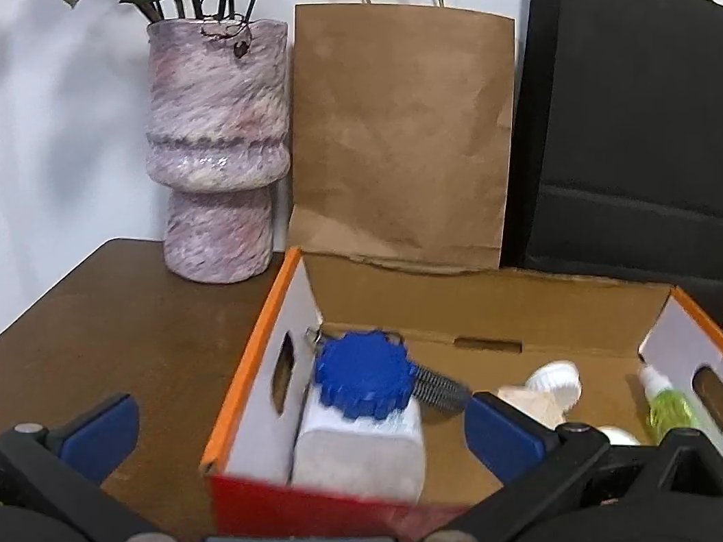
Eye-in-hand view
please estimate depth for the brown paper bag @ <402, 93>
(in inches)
17.0 in
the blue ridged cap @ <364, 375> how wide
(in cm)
5.3 cm
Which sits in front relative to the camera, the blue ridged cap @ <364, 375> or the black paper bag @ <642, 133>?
The blue ridged cap
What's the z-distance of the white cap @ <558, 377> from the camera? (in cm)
30.0 cm
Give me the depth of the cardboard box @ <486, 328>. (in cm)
39.6 cm
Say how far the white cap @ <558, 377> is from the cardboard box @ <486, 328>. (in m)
0.100 m
